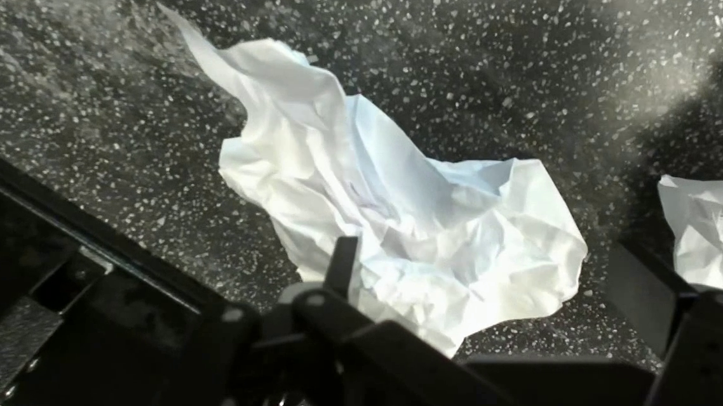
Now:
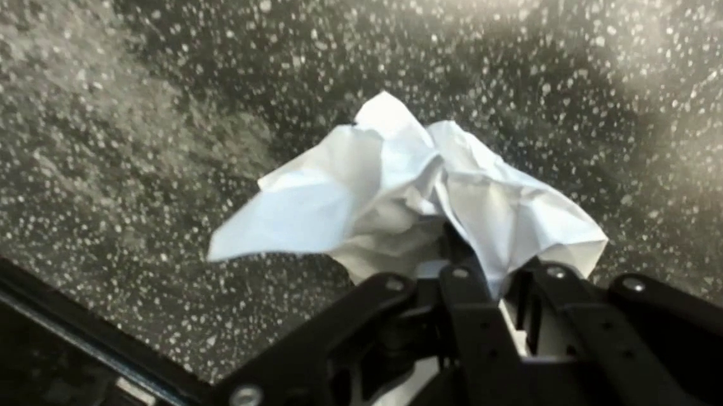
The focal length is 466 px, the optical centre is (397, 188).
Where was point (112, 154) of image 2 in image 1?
[66, 52]
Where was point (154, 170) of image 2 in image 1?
[104, 67]
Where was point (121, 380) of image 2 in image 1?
[82, 248]
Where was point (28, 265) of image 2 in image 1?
[0, 151]
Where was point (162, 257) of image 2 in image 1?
[115, 146]
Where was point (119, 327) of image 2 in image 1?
[82, 207]
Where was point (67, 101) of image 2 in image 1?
[24, 2]
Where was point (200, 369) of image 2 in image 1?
[153, 246]
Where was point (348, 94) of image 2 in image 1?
[268, 2]
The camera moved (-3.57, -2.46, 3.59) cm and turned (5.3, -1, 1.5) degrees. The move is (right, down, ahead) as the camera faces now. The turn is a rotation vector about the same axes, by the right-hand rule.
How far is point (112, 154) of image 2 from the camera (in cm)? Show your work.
Same point in image 1: (66, 52)
Lens distortion: small
Corrected for the turn = (66, 52) rotated by (-5.3, 1, -1.5) degrees = (82, 107)
Parallax in y = 107 - 154 = -47 px
Pixels from centre = 107 - 188 = -81 px
Depth = (focal length * move down - pixels from centre * move ahead) / parallax = (466 * (-2.46) - (-81) * 3.59) / (-47) = (-1146.36 - (-290.79)) / (-47) = -855.57 / (-47) = 18.2 cm
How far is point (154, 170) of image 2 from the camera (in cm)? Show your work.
Same point in image 1: (104, 67)
Lens distortion: small
Corrected for the turn = (104, 67) rotated by (-5.3, 1, -1.5) degrees = (118, 120)
Parallax in y = 120 - 170 = -50 px
Pixels from centre = 120 - 188 = -68 px
Depth = (focal length * move down - pixels from centre * move ahead) / parallax = (466 * (-2.46) - (-68) * 3.59) / (-50) = (-1146.36 - (-244.12)) / (-50) = -902.24 / (-50) = 18.0 cm
